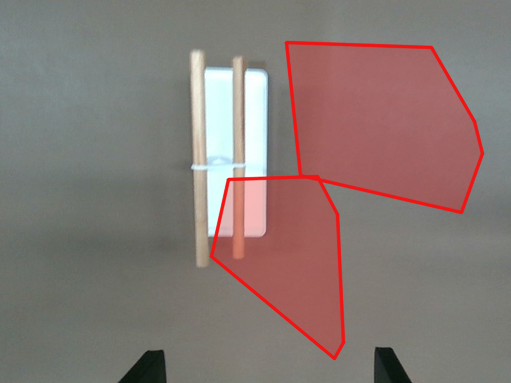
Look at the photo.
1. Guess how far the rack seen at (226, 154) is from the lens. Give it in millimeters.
503mm
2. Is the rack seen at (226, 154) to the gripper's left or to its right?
Left
